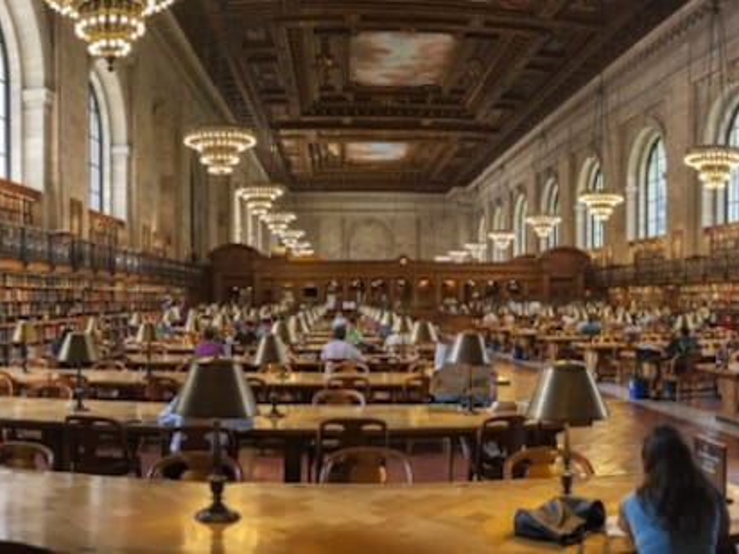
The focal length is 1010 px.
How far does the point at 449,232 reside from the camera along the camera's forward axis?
6287 centimetres

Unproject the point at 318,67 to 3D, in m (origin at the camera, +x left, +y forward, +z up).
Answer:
(1.31, 27.64, 5.71)

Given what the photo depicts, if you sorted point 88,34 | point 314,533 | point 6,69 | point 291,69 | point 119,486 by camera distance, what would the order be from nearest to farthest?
point 314,533 → point 119,486 → point 88,34 → point 6,69 → point 291,69

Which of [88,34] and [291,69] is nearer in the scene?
[88,34]

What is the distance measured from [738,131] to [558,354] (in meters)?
14.0

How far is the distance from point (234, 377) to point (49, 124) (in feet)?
59.7

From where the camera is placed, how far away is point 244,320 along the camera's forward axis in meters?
21.4

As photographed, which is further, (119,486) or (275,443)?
(275,443)

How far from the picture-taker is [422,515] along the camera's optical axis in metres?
3.73

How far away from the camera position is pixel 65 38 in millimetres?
20987

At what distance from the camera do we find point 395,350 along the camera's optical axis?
43.4ft

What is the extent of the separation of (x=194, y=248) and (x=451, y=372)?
30.0m

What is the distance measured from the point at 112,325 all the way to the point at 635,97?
1941 cm

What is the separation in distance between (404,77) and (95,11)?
1880 cm

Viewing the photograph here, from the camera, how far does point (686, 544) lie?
2812 mm

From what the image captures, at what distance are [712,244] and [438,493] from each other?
2636 cm

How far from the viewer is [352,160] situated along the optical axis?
156ft

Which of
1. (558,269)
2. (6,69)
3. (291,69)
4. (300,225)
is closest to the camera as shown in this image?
(6,69)

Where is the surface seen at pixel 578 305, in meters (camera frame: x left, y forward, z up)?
(-5.54, 26.06, -0.76)

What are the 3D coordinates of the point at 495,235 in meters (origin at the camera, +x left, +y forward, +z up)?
(-5.01, 38.97, 1.61)

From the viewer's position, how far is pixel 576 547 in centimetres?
325

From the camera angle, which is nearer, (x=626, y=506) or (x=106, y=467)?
(x=626, y=506)

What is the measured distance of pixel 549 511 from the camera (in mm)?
3412
